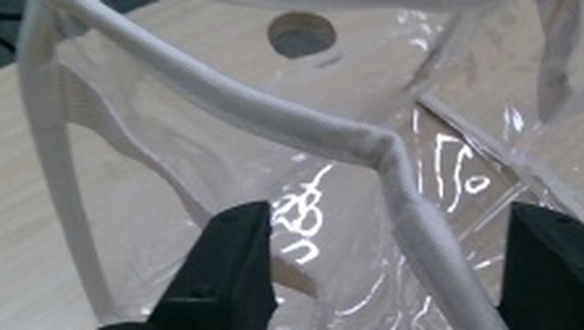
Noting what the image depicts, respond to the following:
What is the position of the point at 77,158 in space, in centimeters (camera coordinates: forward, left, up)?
(35.1, 12.6, 0.3)

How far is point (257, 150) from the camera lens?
360mm

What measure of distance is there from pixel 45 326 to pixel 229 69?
0.197 meters

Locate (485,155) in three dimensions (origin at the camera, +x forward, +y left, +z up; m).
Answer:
(0.370, -0.129, 0.006)

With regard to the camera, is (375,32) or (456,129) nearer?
(456,129)

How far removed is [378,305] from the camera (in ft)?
0.997

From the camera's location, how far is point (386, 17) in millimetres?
436

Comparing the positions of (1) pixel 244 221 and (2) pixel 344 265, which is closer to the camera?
(1) pixel 244 221

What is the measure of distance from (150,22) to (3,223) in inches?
6.74

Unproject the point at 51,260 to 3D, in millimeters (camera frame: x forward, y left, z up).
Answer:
(314, 129, -52)

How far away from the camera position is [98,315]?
297 mm

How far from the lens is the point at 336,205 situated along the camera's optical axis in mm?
339

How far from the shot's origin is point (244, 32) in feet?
1.369

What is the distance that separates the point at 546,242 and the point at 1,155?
337mm

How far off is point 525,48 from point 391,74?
11.1cm

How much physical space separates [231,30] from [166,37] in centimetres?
4.5

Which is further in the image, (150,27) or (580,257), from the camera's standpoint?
(150,27)

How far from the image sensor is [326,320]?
0.974 feet

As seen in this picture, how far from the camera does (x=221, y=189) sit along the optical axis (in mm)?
344

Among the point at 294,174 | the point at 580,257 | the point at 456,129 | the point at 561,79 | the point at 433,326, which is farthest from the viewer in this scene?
the point at 561,79

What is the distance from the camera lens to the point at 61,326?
0.964ft

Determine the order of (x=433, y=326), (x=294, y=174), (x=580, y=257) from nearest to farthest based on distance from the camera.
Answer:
1. (x=580, y=257)
2. (x=433, y=326)
3. (x=294, y=174)

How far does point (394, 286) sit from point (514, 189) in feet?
0.366
